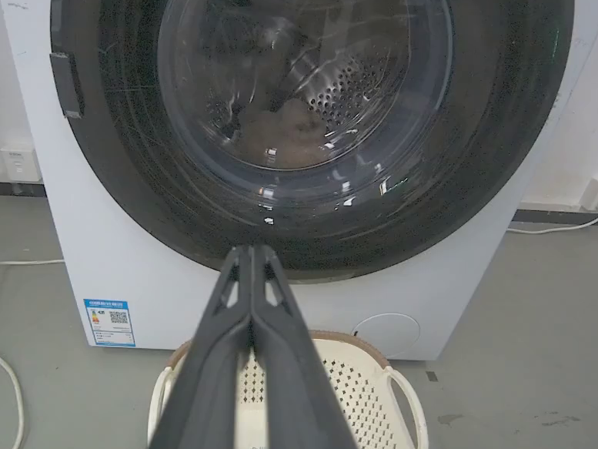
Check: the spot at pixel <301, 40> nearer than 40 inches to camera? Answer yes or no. yes
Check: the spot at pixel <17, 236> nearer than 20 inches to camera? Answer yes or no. no
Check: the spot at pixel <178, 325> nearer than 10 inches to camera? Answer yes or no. no
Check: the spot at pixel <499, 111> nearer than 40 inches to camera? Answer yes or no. yes
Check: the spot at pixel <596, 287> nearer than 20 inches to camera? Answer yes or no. no
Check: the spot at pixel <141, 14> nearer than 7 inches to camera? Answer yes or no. no
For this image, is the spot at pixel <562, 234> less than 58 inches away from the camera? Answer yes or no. yes
